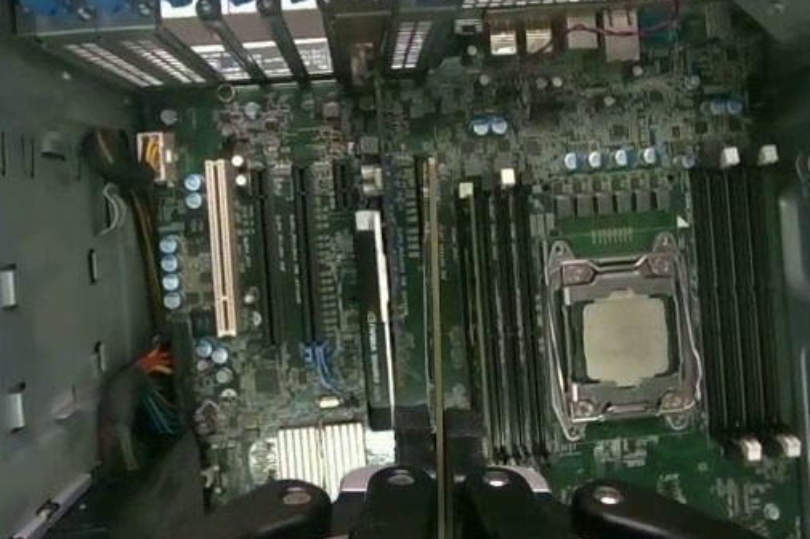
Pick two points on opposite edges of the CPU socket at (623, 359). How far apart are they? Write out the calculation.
Actual span ≈ 8.2 cm
Edges: (610, 258), (632, 417)
Span in the image = √((632 - 610)² + (417 - 258)²) = 161 px
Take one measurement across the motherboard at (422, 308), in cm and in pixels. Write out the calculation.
Actual span ≈ 30.9 cm
Edges: (175, 336), (776, 270)
Span in the image = √((776 - 175)² + (336 - 270)²) = 605 px
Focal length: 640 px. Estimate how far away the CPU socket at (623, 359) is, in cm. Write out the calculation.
Distance from the camera = focal length · actual span / span in the image = 640 · 8.2 / 161 = 32.6 cm
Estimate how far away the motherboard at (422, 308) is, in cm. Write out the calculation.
Distance from the camera = focal length · actual span / span in the image = 640 · 30.9 / 605 = 32.7 cm
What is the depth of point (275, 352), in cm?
32.1
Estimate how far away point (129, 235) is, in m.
0.301
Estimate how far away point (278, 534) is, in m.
0.098
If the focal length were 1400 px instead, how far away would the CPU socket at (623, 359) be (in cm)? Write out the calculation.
Distance from the camera = focal length · actual span / span in the image = 1400 · 8.2 / 161 = 71.3 cm
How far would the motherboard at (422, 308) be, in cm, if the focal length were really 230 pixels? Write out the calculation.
Distance from the camera = focal length · actual span / span in the image = 230 · 30.9 / 605 = 11.7 cm
